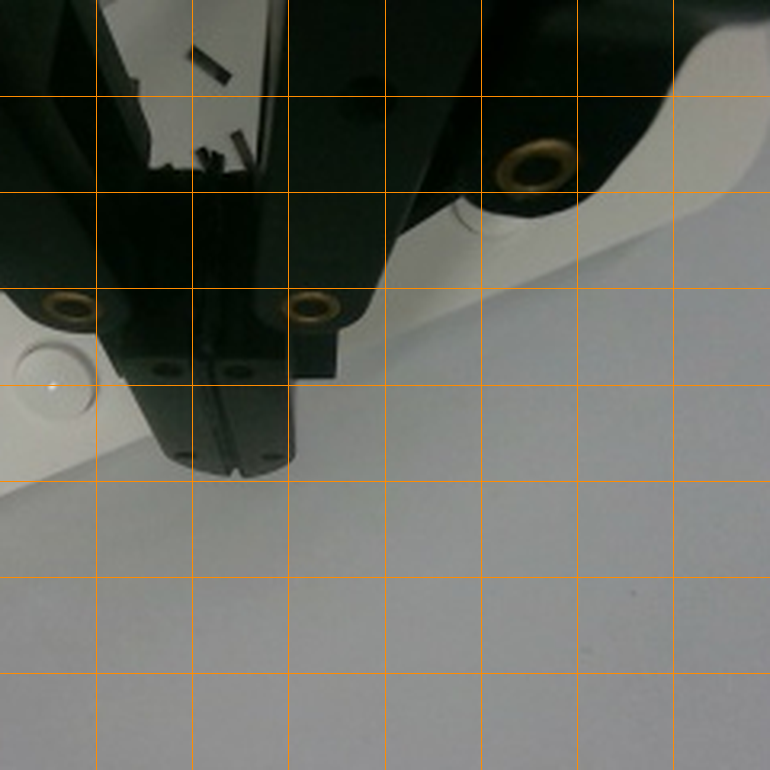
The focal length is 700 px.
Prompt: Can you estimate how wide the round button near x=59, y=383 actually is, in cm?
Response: 1.6 centimetres

